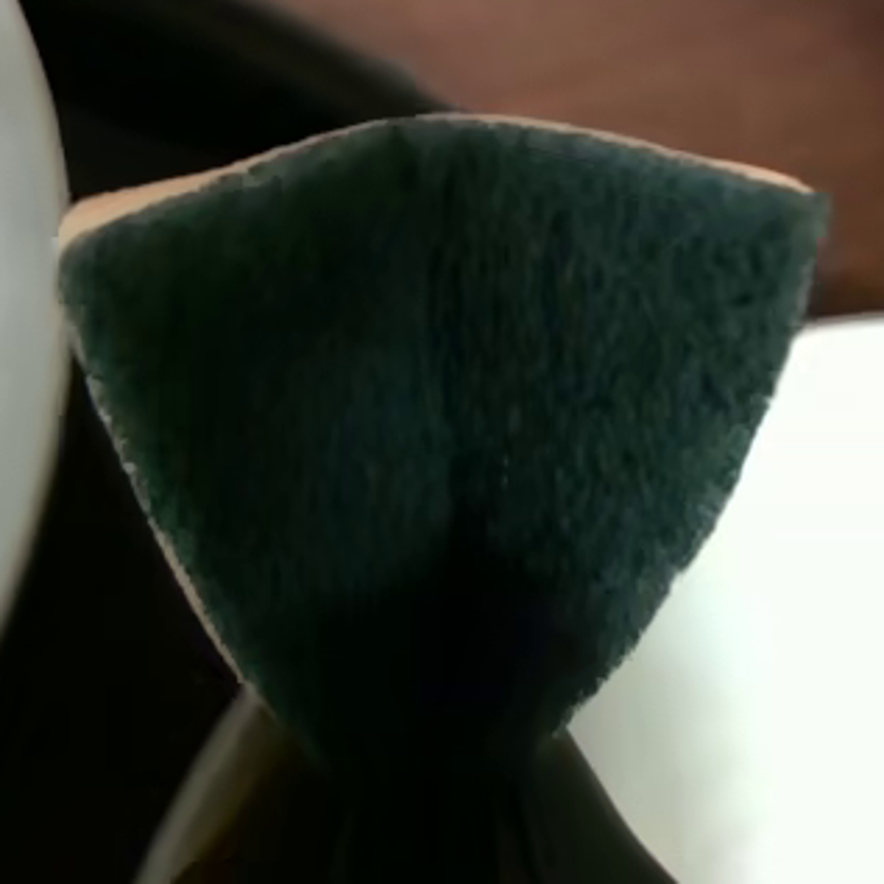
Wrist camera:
Q1. From the camera, how far is the sponge, in cm?
A1. 6.9

Q2. To grasp the sponge, what opening width is needed, in cm?
A2. 4.8

